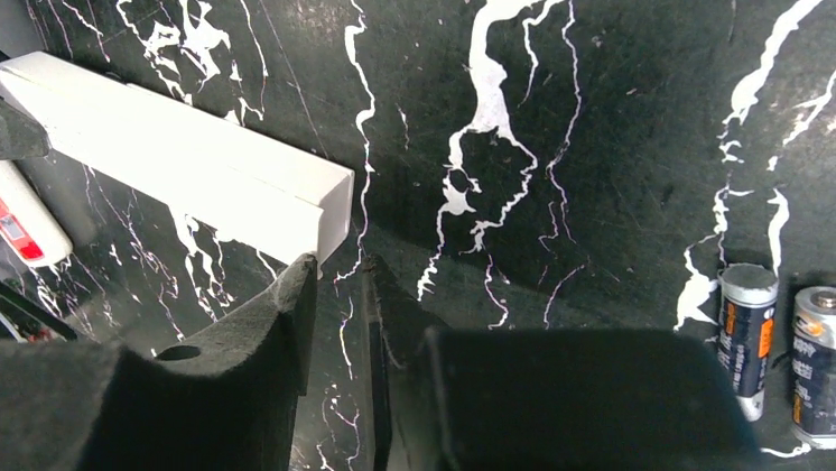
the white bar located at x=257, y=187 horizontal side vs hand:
left
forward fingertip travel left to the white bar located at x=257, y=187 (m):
0.016
